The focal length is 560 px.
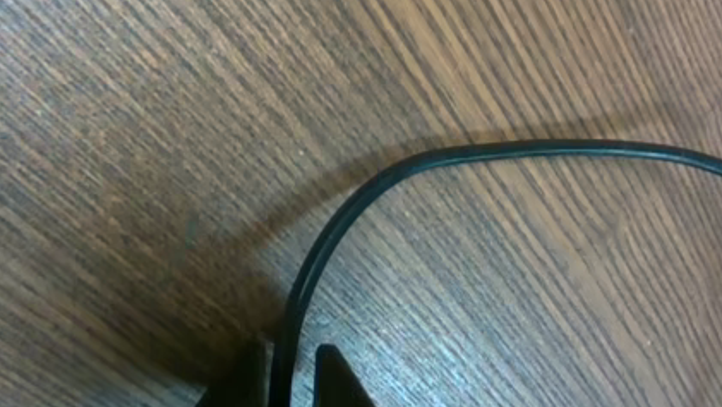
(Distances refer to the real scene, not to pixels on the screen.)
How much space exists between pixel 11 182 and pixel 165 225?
0.02 meters

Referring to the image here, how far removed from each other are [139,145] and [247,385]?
38 millimetres

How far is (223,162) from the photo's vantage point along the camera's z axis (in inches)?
3.44

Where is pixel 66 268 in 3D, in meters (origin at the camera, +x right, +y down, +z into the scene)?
(-0.044, 0.010, 0.079)

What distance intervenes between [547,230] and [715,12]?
0.07m

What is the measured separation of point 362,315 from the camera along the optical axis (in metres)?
0.11

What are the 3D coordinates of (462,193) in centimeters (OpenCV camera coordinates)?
(2.0, -0.2, 11.3)

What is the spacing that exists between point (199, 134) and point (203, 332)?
33 millimetres

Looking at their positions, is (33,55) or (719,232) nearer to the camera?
(33,55)

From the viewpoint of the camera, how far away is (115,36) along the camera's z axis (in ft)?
0.25

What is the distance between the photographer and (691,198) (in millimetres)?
150

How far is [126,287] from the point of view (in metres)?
0.08

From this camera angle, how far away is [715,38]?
5.53 inches

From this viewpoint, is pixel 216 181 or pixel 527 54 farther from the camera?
pixel 527 54

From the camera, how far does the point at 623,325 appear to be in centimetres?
14.8

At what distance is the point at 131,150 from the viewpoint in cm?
8.0

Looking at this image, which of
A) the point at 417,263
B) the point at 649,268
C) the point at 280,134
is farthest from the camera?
the point at 649,268

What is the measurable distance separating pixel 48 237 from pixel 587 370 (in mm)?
126

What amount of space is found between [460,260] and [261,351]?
47mm

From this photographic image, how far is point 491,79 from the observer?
0.11 meters

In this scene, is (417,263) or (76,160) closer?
(76,160)

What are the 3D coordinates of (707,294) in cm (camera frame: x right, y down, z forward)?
(9.3, 2.4, 16.3)

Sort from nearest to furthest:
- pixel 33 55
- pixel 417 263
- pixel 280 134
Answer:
pixel 33 55 → pixel 280 134 → pixel 417 263
